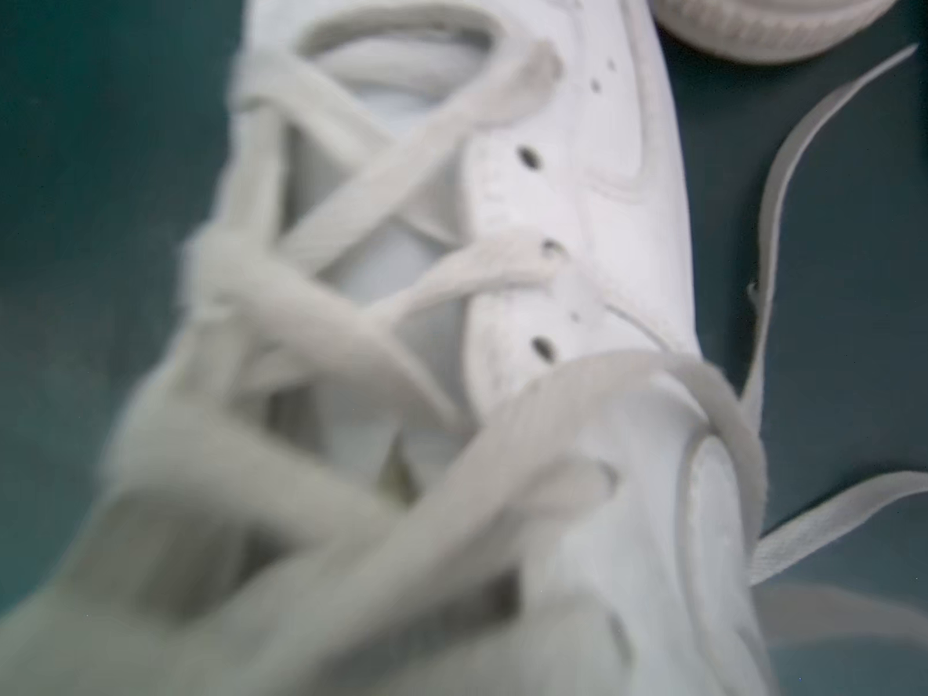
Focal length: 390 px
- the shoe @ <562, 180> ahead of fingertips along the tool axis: 0.8 centimetres
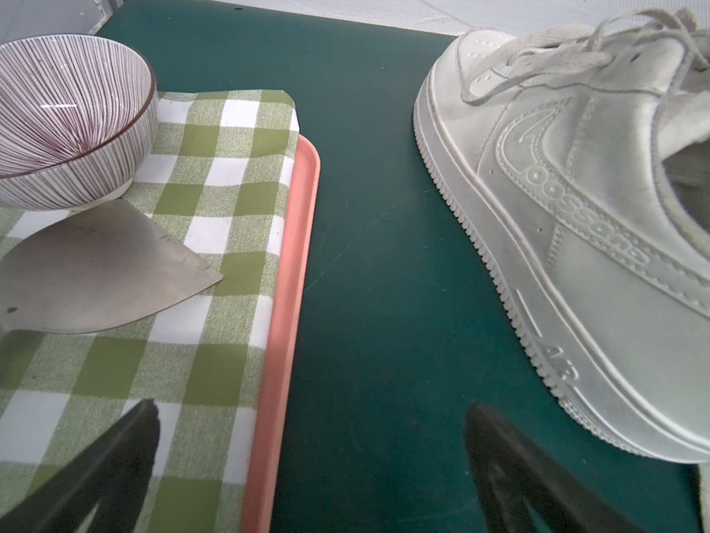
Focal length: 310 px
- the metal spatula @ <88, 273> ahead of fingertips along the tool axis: 6.2 centimetres
